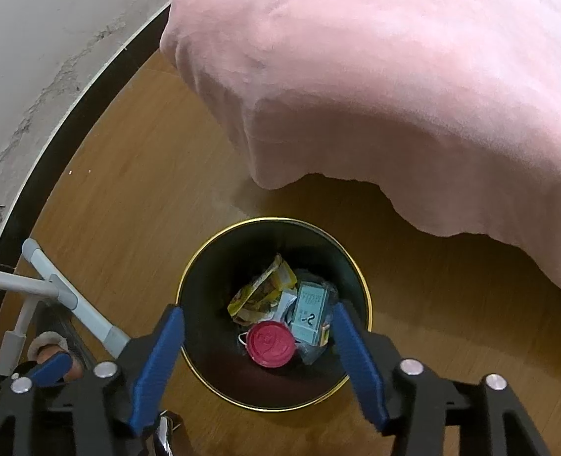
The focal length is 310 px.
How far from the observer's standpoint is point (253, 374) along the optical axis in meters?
0.45

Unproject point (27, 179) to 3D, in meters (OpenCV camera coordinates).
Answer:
(-0.731, -0.150, 0.650)

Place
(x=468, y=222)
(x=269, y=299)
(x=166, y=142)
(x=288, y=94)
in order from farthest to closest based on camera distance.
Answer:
(x=166, y=142) > (x=269, y=299) > (x=468, y=222) > (x=288, y=94)

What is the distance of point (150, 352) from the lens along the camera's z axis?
0.09 meters

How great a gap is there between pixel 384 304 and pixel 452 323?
0.16m

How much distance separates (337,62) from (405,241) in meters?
0.46

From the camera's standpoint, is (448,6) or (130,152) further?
(130,152)

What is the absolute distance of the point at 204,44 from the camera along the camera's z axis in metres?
0.30

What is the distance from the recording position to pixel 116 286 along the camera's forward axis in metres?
0.63

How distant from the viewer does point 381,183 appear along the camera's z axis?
35.7 centimetres

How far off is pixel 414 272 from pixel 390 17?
19.03 inches

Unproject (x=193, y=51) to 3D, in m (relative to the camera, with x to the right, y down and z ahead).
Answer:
(-0.103, -0.218, 0.317)

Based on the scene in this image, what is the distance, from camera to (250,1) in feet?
0.86

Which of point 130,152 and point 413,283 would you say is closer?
point 413,283

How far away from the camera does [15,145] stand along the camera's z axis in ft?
1.88

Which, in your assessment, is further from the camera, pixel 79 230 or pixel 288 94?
pixel 79 230

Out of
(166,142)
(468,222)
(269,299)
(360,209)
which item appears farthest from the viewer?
(166,142)

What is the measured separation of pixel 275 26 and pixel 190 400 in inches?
26.41

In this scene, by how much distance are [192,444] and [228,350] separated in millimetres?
294

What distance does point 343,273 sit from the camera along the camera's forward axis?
0.41 metres

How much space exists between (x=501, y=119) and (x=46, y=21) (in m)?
0.94

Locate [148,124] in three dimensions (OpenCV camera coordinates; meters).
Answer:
(-0.362, -0.290, 0.756)

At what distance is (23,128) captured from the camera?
1.890 ft
